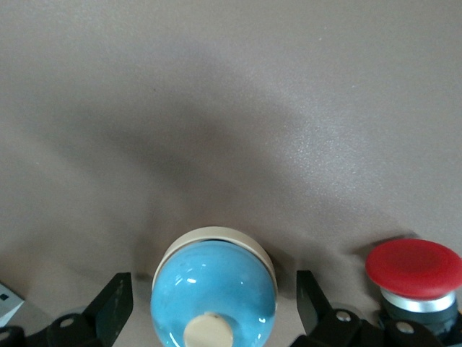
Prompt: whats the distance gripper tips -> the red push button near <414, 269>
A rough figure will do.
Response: I'd put it at 10 centimeters.

